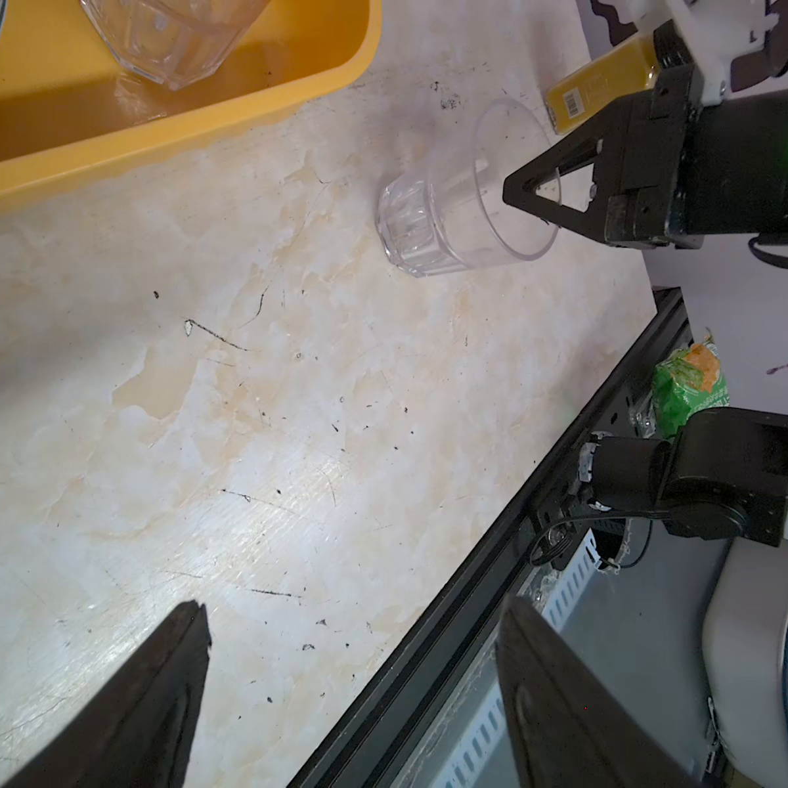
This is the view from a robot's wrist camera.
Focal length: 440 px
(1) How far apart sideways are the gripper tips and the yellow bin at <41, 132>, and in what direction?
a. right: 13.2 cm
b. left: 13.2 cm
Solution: b.
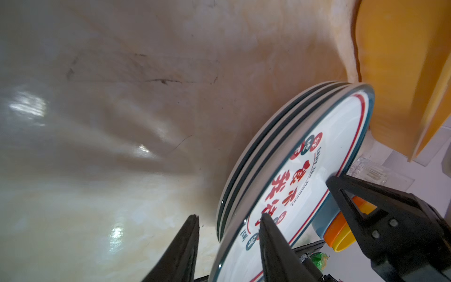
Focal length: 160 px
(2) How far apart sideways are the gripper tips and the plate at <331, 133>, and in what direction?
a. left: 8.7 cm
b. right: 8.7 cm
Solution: b.
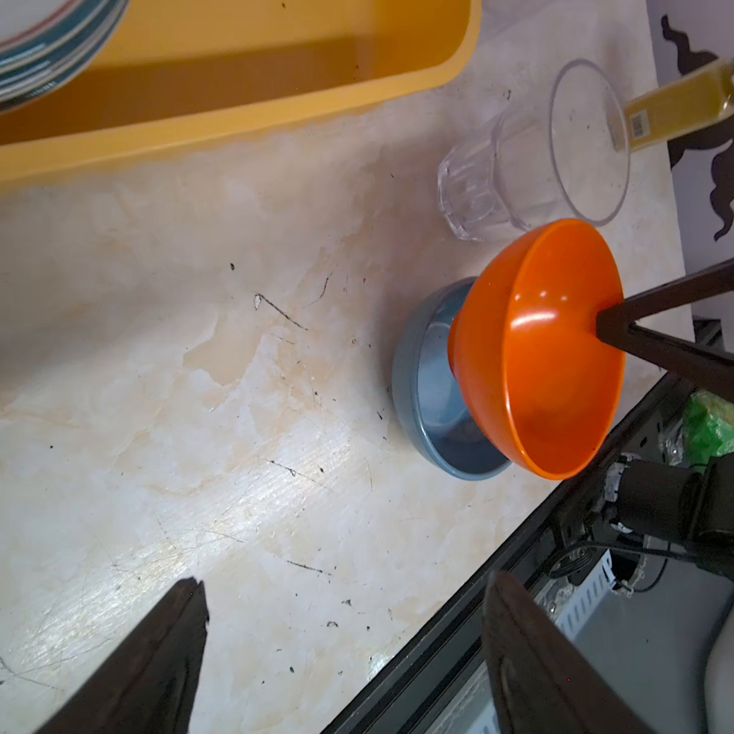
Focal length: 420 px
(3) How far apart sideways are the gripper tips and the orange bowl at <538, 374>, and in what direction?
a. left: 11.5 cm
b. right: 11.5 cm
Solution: b.
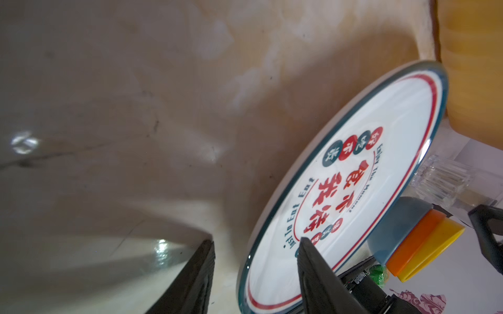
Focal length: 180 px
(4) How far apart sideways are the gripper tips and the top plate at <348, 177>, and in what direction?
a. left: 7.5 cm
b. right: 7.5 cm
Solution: b.
